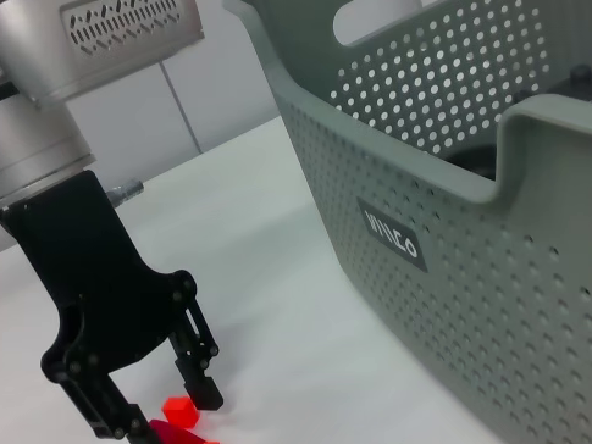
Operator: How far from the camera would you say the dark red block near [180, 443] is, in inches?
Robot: 15.2
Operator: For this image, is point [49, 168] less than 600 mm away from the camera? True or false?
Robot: true
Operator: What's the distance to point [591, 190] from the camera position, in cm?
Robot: 18.7
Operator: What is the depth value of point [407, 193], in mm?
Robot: 286
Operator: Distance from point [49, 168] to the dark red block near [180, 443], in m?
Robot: 0.162
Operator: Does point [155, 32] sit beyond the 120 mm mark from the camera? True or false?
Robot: true
